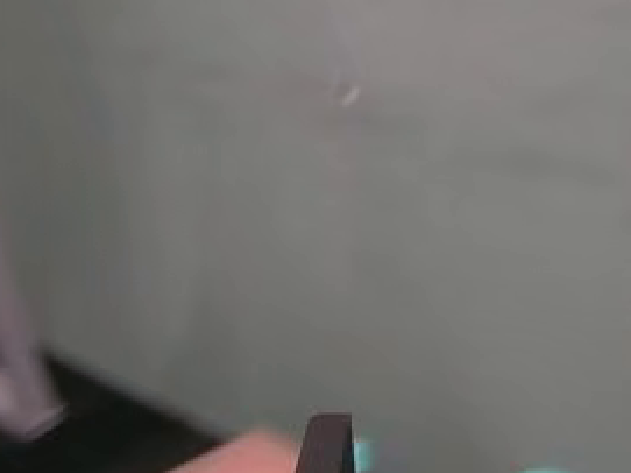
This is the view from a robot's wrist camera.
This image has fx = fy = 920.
Seen from the camera, the point at column 247, row 392 lies at a depth of 1142 mm.
Seen from the camera, the point at column 94, row 101 lies at a depth of 1221 mm.
Seen from the camera, the point at column 434, row 299 lies at a depth of 893 mm.
Seen from the camera, the point at column 171, row 238 lies at a depth of 1176 mm.
Seen from the camera, the point at column 539, row 71 lies at a depth of 743 mm.
Seen from the camera, the point at column 10, row 387 lies at a depth of 700 mm.
Judging by eye, the point at column 119, row 231 is 1251 mm from the camera.
The real-world distance between the point at column 10, row 387 and the point at column 119, row 231 is approximately 564 mm.
